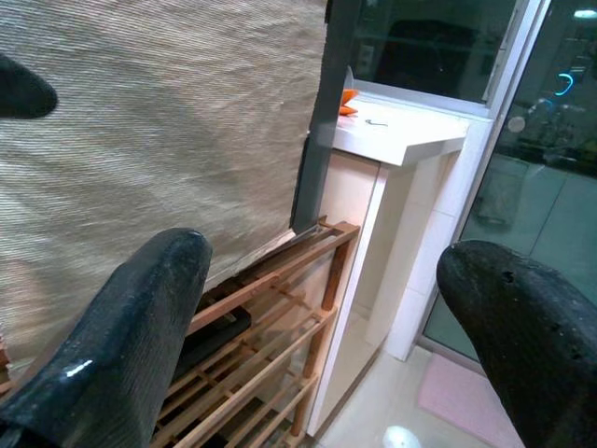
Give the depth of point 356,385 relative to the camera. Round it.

around 113 cm

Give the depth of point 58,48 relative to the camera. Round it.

around 21 cm

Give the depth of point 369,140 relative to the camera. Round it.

around 64 cm

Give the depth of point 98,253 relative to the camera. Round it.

around 27 cm

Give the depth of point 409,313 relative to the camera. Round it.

around 121 cm

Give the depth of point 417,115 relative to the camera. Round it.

around 108 cm

